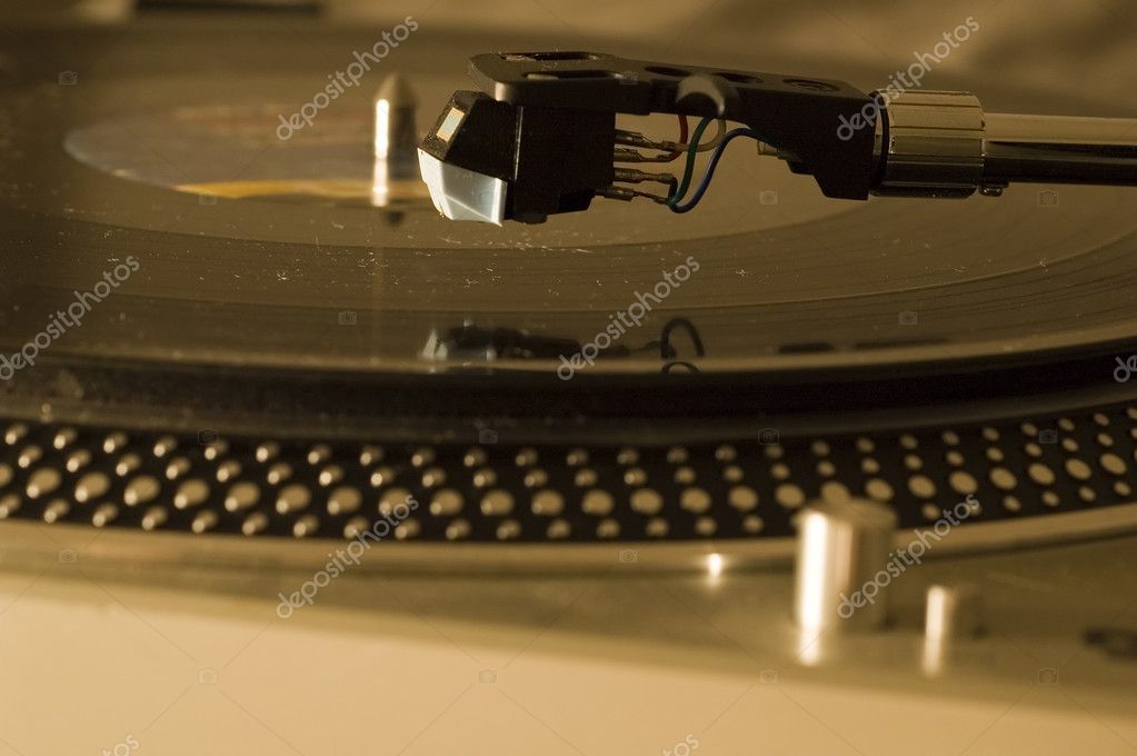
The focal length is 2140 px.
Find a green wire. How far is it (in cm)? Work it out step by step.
Pixel: (690, 161)
Edges: (674, 206), (705, 118)
Span in the image = sqrt((705 - 674)**2 + (206 - 118)**2) = 93 px
Physical span ~ 1.3 cm
Distance = focal length * physical span / span in the image = 2140 * 1.3 / 93 = 29.9 cm
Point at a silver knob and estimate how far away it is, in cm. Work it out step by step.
Pixel: (843, 565)
Edges: (833, 628), (853, 499)
Span in the image = sqrt((853 - 833)**2 + (628 - 499)**2) = 131 px
Physical span ~ 1.5 cm
Distance = focal length * physical span / span in the image = 2140 * 1.5 / 131 = 24.5 cm
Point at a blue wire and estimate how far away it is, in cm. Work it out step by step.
Pixel: (711, 168)
Edges: (680, 211), (742, 129)
Span in the image = sqrt((742 - 680)**2 + (211 - 129)**2) = 103 px
Physical span ~ 1.4 cm
Distance = focal length * physical span / span in the image = 2140 * 1.4 / 103 = 29.1 cm
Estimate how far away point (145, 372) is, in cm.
26.7
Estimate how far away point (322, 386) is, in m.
0.268
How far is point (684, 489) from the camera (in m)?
0.267
